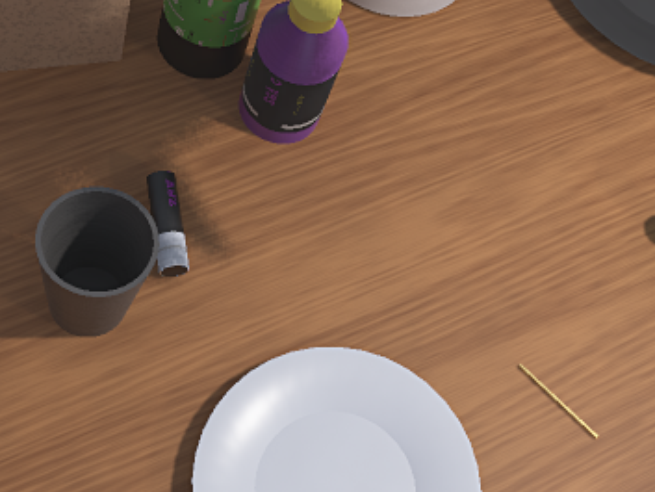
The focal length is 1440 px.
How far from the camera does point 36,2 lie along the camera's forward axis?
0.86 metres

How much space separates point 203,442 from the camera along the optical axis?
837mm

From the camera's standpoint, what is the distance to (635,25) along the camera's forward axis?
1.04m

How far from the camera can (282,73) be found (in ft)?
2.87

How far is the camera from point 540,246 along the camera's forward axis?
0.96 m

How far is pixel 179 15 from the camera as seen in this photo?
35.57 inches

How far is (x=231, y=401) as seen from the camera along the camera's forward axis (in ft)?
2.79
